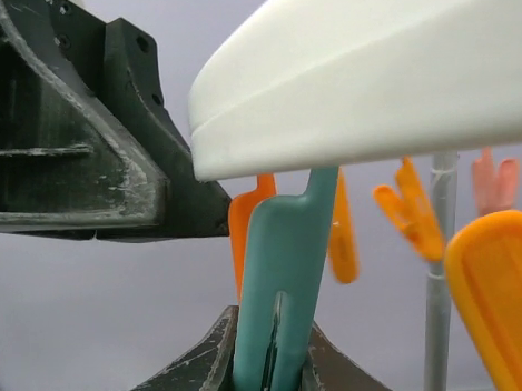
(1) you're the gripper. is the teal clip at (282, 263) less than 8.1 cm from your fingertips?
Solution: Yes.
